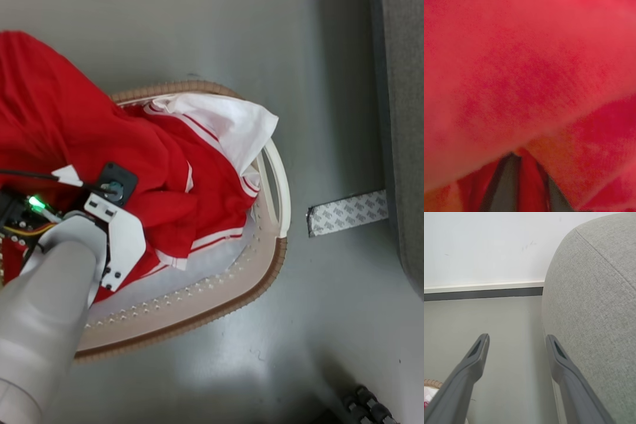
Query: In this picture, how far from the camera is point [552, 291]? Use a full sentence.
Result: From the lens, point [552, 291] is about 242 mm away.
Query: In this picture, how far from the camera is the dark skirting board @ [437, 296]? Use a full sentence.
Result: From the lens, the dark skirting board @ [437, 296] is about 589 mm away.
Query: In this picture, how far from the camera is the white wall @ [434, 247]? Use a full sentence.
Result: From the lens, the white wall @ [434, 247] is about 479 mm away.
Query: In this picture, how far from the camera is point [525, 341]? Use a full sentence.
Result: From the lens, point [525, 341] is about 473 mm away.
Query: In this picture, how far from the camera is point [512, 251]? Use a full sentence.
Result: From the lens, point [512, 251] is about 519 mm away.
